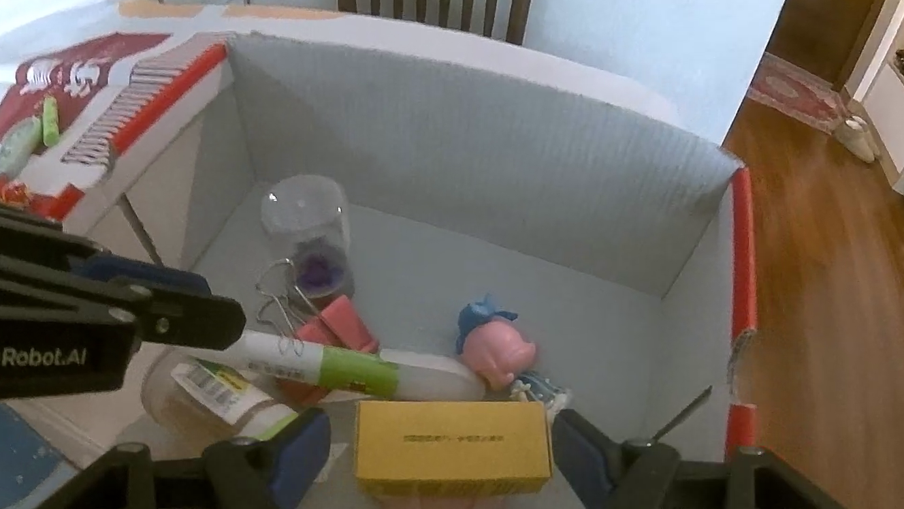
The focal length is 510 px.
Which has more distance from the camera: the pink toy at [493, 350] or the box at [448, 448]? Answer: the pink toy
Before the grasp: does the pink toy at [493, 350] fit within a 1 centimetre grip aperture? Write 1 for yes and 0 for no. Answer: 0
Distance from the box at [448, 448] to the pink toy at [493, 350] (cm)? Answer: 6.3 centimetres
